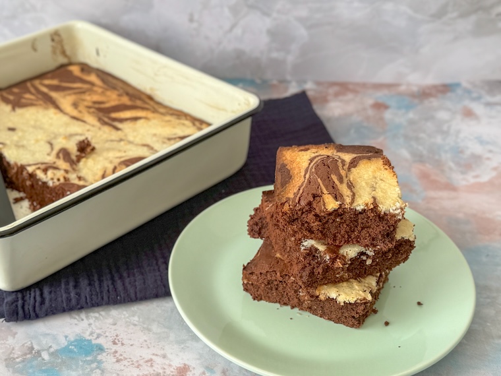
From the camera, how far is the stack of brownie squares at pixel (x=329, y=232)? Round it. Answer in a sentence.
Measured from the camera, the stack of brownie squares at pixel (x=329, y=232) is 52 cm away.
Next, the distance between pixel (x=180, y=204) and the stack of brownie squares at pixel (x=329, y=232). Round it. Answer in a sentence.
The Euclidean distance from pixel (x=180, y=204) to the stack of brownie squares at pixel (x=329, y=232) measures 16 cm.
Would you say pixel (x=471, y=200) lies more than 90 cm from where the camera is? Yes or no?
no
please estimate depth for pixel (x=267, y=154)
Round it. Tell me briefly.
Pixel (x=267, y=154) lies at roughly 72 cm from the camera.
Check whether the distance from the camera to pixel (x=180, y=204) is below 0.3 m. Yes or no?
no
